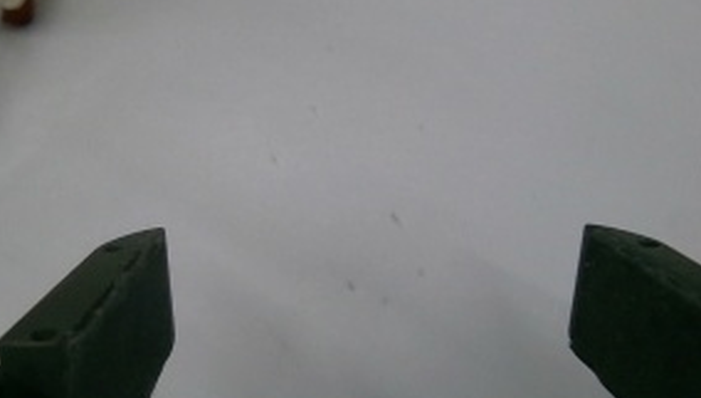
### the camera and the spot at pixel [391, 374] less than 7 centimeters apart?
No.

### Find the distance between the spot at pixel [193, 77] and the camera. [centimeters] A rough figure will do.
About 21 centimeters.

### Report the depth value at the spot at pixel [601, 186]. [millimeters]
About 181 millimeters.

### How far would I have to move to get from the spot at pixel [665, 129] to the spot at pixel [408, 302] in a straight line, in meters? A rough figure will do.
About 0.12 meters.

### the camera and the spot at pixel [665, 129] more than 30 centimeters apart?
No.

